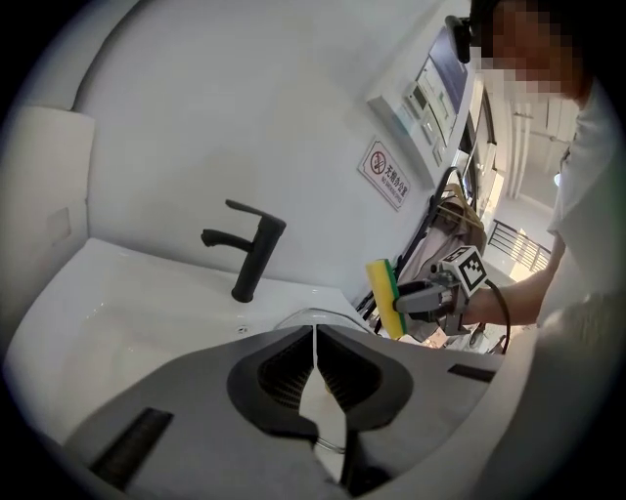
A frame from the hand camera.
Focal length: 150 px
the sponge near column 382, row 293 range from camera (centimeters):
23.1
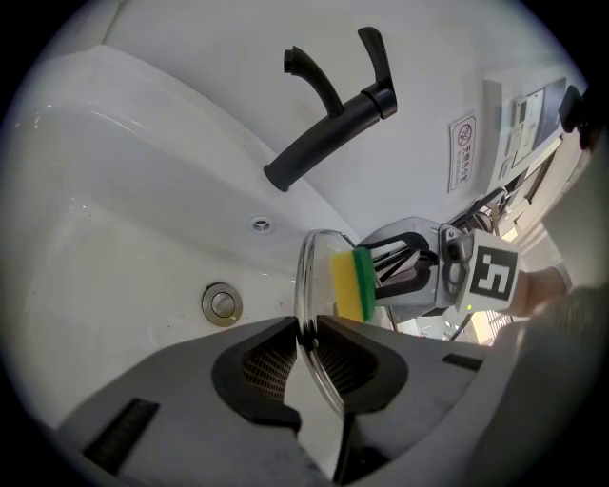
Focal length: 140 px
point column 377, row 171 range from camera (centimeters):
28.8
